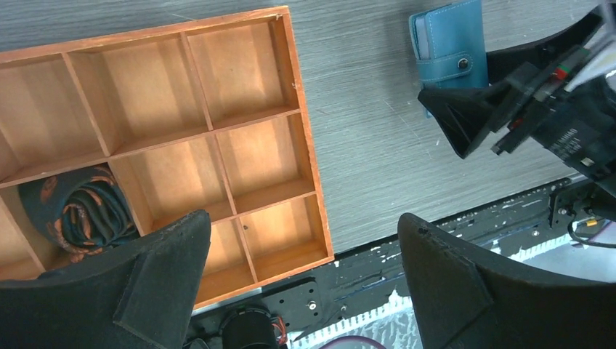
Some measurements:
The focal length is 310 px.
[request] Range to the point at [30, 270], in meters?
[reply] 0.277 m.
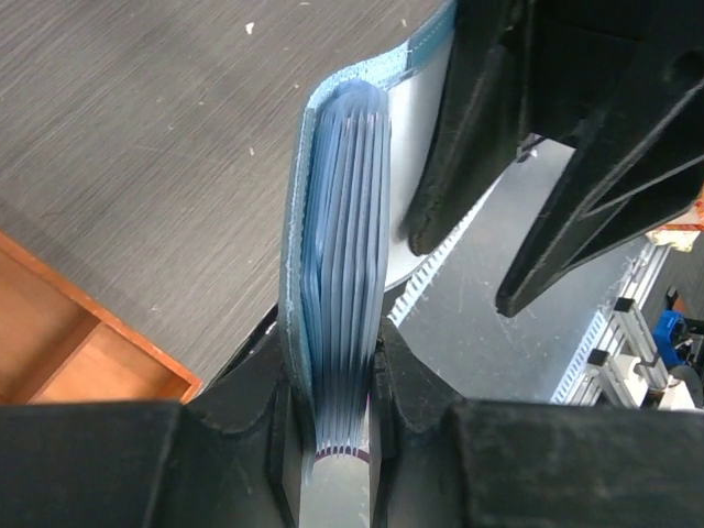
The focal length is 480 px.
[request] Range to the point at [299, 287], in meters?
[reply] 0.103 m.
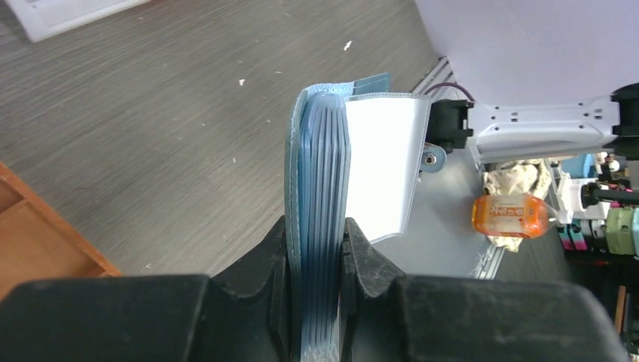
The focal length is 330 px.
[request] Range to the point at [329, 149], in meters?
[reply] 0.095 m.
